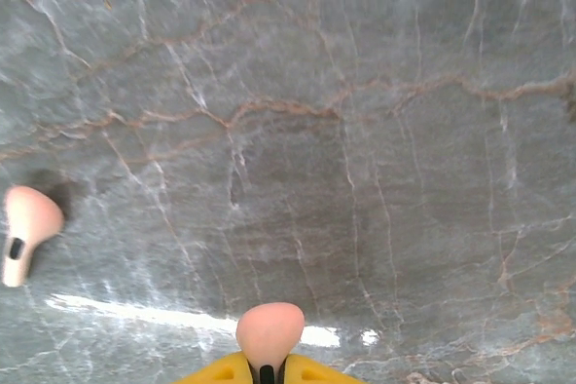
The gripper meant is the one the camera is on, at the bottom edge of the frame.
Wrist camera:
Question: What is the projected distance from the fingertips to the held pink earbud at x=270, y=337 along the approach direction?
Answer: 0.005 meters

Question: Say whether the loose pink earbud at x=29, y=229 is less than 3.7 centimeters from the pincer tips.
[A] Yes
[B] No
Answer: B

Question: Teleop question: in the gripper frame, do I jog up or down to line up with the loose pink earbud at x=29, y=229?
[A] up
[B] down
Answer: A

